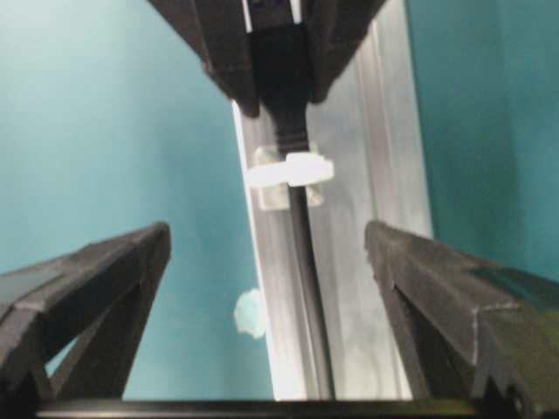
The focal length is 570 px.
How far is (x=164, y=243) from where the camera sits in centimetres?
14.9

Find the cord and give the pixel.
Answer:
(307,263)

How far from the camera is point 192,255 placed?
0.698 feet

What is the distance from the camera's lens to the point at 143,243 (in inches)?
5.15

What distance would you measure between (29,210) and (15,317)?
142 millimetres

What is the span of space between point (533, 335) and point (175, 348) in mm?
159

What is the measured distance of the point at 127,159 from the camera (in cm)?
21.0

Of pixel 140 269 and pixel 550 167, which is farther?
pixel 550 167

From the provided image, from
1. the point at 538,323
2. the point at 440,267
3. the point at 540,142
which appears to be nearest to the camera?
the point at 538,323

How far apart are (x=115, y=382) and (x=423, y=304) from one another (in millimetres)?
68

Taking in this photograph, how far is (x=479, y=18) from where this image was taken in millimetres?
209

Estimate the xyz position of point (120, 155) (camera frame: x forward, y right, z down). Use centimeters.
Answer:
(21.0, -5.7, -2.3)

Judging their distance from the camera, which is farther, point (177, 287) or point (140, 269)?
point (177, 287)

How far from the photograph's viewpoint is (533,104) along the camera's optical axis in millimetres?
212

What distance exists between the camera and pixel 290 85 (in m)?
0.16

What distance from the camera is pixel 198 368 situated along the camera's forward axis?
0.22 m

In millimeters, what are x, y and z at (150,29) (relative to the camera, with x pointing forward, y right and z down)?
(207, -46, -69)

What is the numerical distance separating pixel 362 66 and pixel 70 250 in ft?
0.41
